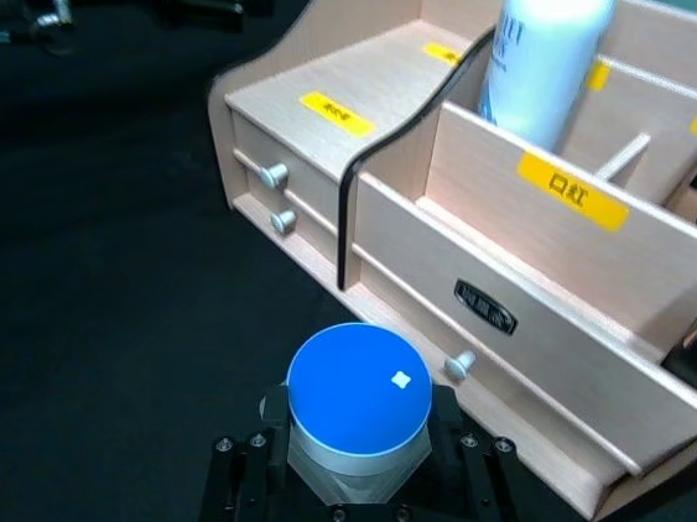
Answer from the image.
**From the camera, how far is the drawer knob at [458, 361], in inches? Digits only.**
9.2

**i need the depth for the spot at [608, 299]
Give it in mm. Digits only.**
223

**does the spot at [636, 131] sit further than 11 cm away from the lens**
yes

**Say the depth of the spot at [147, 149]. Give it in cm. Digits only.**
37.6

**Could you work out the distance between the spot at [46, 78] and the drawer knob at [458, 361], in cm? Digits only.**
45.0

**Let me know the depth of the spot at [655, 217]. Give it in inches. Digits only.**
7.4

